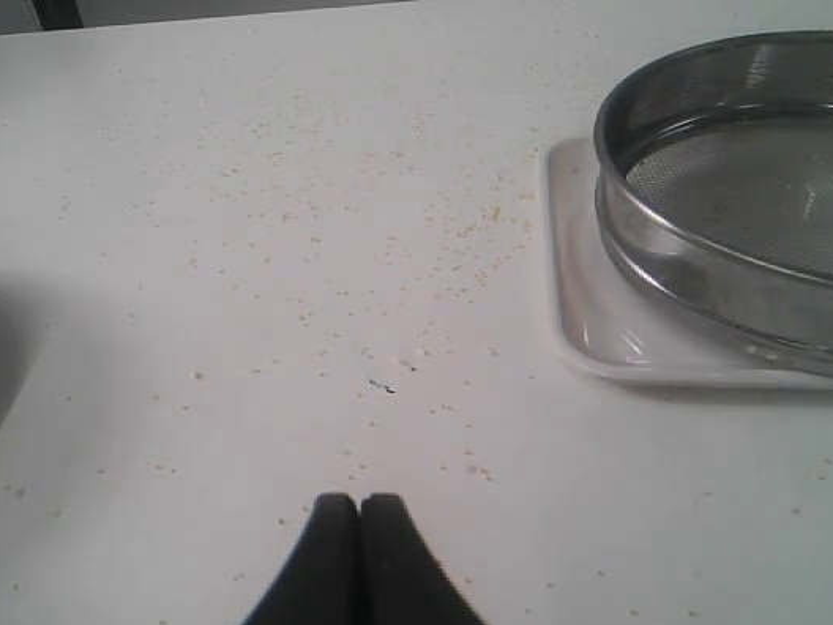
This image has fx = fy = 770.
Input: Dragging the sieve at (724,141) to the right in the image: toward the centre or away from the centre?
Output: away from the centre
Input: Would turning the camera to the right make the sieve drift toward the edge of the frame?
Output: no
